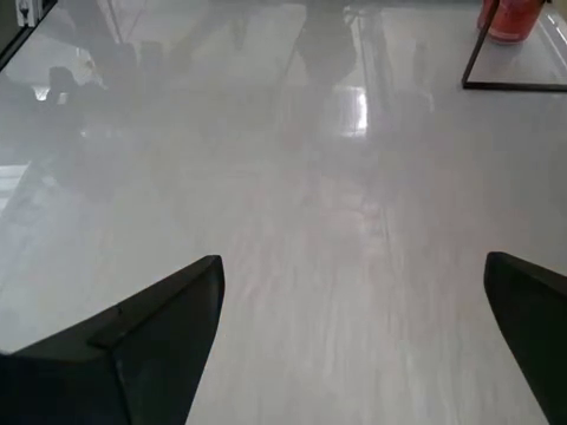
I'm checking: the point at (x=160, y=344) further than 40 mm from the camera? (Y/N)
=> Y.
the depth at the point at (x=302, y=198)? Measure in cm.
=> 33.2 cm.
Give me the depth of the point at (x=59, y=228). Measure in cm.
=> 32.9 cm.
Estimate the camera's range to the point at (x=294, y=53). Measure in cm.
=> 45.1 cm.
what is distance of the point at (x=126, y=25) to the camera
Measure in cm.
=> 49.8 cm.
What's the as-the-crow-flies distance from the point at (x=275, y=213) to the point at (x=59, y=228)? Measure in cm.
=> 17.6 cm.
